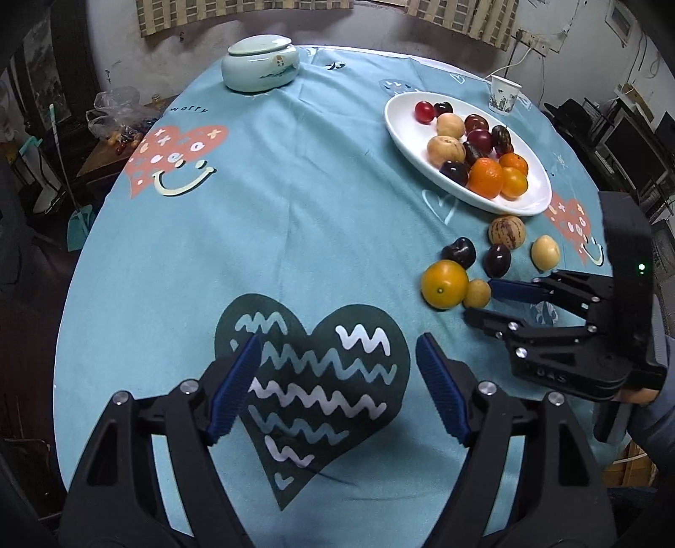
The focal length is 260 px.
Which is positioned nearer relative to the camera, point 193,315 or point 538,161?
point 193,315

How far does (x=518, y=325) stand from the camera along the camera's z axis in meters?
0.144

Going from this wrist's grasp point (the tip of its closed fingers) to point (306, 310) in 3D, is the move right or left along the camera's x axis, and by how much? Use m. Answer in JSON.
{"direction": "left", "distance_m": 0.023}

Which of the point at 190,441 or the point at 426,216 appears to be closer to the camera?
the point at 190,441

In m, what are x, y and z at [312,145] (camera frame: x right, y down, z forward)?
(-0.029, -0.141, 0.275)

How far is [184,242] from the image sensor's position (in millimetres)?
201

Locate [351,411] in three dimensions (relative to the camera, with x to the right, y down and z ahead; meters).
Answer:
(0.009, 0.097, 0.156)

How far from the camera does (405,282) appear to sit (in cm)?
20.8

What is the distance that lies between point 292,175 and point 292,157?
3.1 cm

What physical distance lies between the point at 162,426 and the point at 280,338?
0.387 ft

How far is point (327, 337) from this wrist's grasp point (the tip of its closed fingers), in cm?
5.1

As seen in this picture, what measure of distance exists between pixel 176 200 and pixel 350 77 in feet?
1.232

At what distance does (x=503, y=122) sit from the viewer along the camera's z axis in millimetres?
381

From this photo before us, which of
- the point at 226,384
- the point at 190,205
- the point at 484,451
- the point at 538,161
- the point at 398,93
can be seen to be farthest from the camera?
the point at 398,93

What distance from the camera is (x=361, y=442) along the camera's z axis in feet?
0.481

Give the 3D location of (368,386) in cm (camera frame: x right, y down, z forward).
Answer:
(2.1, 8.2, 16.5)

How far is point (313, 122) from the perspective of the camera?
29.2 centimetres

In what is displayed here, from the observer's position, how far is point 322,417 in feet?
0.500

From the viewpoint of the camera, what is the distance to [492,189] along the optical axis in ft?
0.756

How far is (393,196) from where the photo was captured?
0.818ft

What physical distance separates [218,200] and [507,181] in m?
0.317

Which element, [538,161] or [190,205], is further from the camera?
[538,161]

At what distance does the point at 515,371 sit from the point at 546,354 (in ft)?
0.071

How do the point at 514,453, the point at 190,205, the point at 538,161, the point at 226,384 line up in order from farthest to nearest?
the point at 538,161
the point at 190,205
the point at 514,453
the point at 226,384

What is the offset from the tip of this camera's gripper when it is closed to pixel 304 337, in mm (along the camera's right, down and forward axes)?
(-23, 14, 47)

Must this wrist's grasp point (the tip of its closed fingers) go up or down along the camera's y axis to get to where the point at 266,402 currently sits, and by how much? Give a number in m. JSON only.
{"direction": "down", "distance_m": 0.057}

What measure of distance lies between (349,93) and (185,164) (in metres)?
0.270
